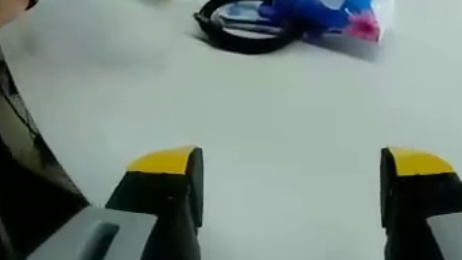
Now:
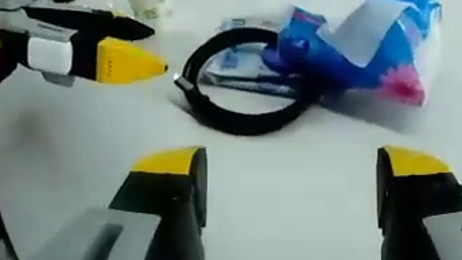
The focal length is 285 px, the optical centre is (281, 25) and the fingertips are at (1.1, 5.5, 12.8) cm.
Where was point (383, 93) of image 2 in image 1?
[350, 30]
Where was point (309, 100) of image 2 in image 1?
[295, 36]
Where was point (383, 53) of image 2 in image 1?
[350, 0]
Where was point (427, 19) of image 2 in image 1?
out of view
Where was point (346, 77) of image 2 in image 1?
[324, 21]
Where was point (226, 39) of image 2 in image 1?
out of view
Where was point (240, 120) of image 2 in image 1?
[243, 43]
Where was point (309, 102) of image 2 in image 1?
[295, 37]
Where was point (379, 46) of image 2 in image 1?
out of view
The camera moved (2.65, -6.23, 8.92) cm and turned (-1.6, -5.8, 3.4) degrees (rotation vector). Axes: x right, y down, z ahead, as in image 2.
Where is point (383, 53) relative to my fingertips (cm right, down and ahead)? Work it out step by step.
Same point in image 1: (350, 0)
Lens distortion: small
Corrected for the turn = (350, 0) rotated by (1.6, 5.8, -3.4) degrees = (380, -14)
Parallax in y = -14 - 53 = -67 px
Pixels from centre = -14 - 25 = -39 px
Depth = (focal length * move down - pixels from centre * move ahead) / parallax = (285 * (-6.23) - (-39) * 8.92) / (-67) = (-1775.55 - (-347.88)) / (-67) = -1427.67 / (-67) = 21.3 cm
Right of the camera: about 8.0 cm
Down from the camera: about 2.2 cm
From the fingertips = (right, down, depth) - fingertips = (8.0, 2.2, 21.3) - (1.1, 5.5, 12.8) = (6.9, -3.3, 8.5) cm
Between the fingers? no
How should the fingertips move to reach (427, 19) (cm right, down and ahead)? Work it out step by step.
Same point in image 1: out of view, so can't triangulate
Estimated depth: about 21.1 cm
Right of the camera: about 11.9 cm
Down from the camera: about -0.5 cm
From the fingertips = (right, down, depth) - fingertips = (11.9, -0.5, 21.1) - (1.1, 5.5, 12.8) = (10.8, -6.0, 8.3) cm
Between the fingers? no
